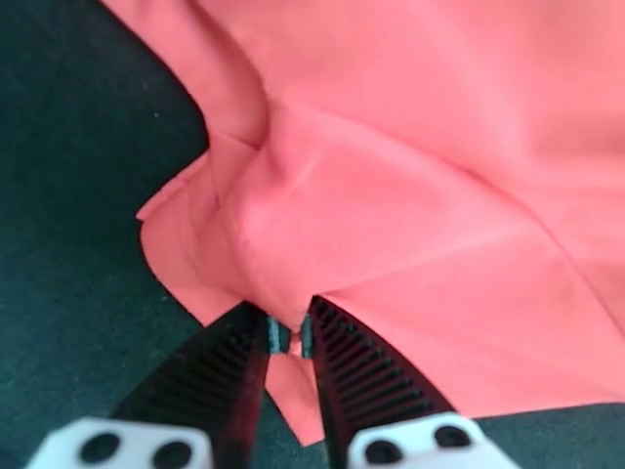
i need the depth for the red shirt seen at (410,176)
around 0.123 meters
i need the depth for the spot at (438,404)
around 0.085 meters
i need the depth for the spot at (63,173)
around 0.126 meters
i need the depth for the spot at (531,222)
around 0.130 meters
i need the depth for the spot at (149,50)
around 0.108 meters
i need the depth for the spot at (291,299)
around 0.131 meters
